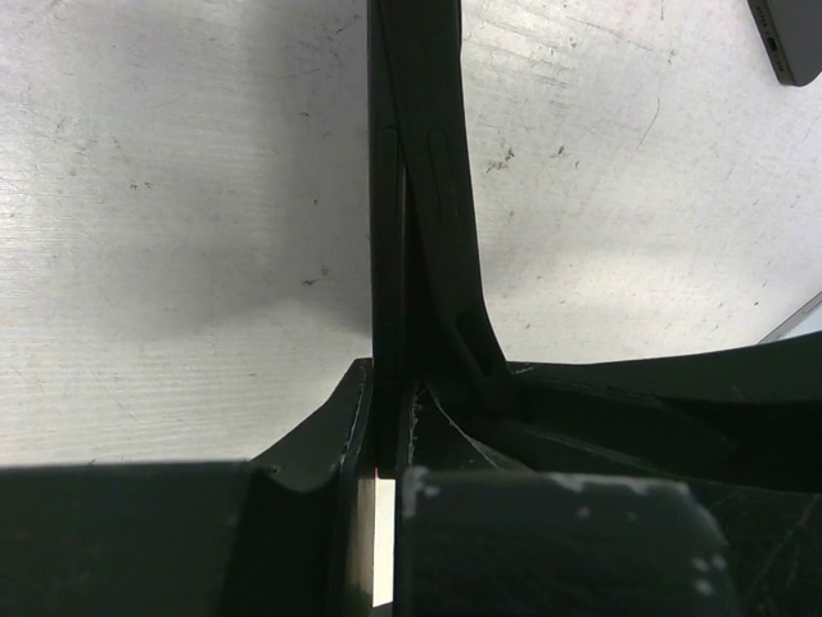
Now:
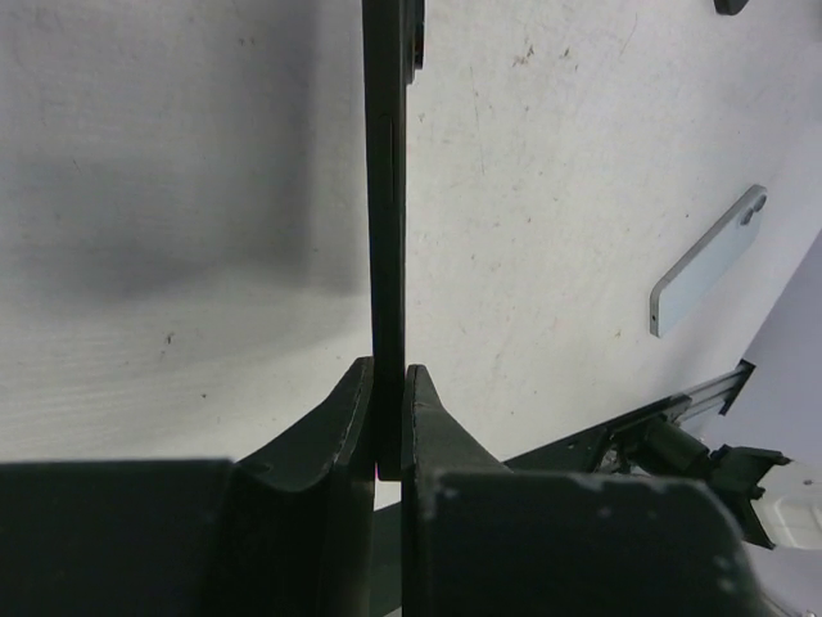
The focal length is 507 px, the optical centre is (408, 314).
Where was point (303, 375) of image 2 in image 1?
hidden
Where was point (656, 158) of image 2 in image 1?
[704, 247]
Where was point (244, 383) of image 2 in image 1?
hidden
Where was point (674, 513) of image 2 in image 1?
on the gripper
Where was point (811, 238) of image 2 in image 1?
out of view
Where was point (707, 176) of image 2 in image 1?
[783, 259]
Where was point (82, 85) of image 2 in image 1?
out of view
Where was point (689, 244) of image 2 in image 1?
[762, 332]
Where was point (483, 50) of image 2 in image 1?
hidden
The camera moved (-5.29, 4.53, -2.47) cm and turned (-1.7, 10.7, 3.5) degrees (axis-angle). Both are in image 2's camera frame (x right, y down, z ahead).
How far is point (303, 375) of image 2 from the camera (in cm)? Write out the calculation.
Match in image 1: hidden, so can't triangulate
Depth by eye: about 22.4 cm
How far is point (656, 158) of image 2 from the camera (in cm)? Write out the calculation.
Match in image 1: (704, 247)
Lens distortion: small
Without the rotation = (704, 247) rotated by (1.7, -10.7, -3.5) degrees = (585, 224)
Parallax in x = 585 - 656 = -71 px
Pixels from centre = 585 - 408 = 177 px
Depth = (focal length * move right - pixels from centre * move ahead) / parallax = (507 * (-5.29) - 177 * (-2.47)) / (-71) = (-2682.03 - (-437.19)) / (-71) = -2244.84 / (-71) = 31.6 cm
